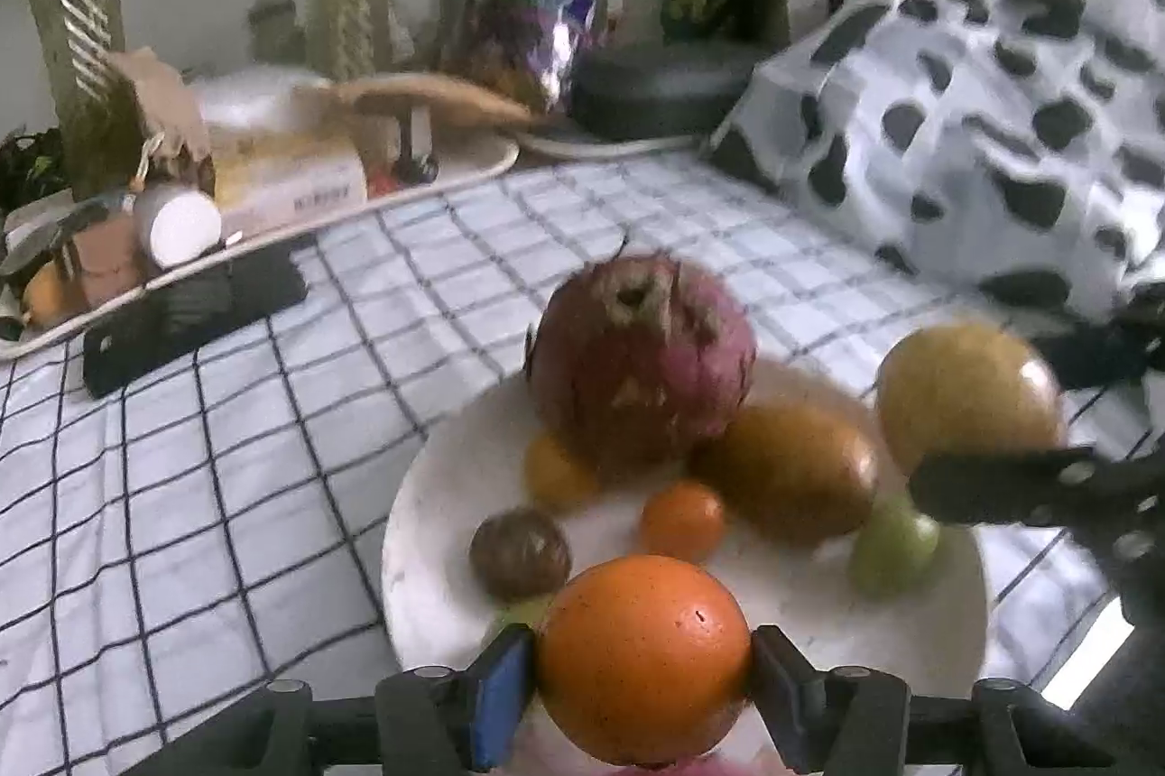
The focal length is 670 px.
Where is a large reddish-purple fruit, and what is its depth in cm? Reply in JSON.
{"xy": [641, 351], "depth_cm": 19.7}
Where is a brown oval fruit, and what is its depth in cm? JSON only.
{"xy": [796, 469], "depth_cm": 22.7}
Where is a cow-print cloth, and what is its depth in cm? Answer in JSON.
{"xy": [1032, 111], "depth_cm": 46.0}
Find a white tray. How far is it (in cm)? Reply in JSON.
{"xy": [466, 160], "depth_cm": 46.6}
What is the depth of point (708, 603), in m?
0.14
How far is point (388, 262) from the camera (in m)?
0.37
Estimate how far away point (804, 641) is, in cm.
22.0
